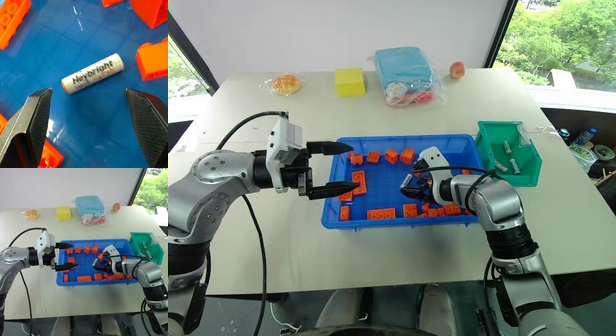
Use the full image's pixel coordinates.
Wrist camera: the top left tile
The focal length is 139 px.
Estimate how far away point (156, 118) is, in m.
0.065
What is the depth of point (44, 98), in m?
0.082
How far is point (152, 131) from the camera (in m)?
0.068
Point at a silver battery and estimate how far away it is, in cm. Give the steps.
Position in the image: (93, 73)
Edges: (63, 88), (121, 60)
Size in pixels = sqrt((121 - 63)^2 + (88 - 60)^2) = 64 px
Actual size ≈ 4.9 cm
Distance = focal length * actual size / size in pixels = 139 * 4.9 / 64 = 10.6 cm
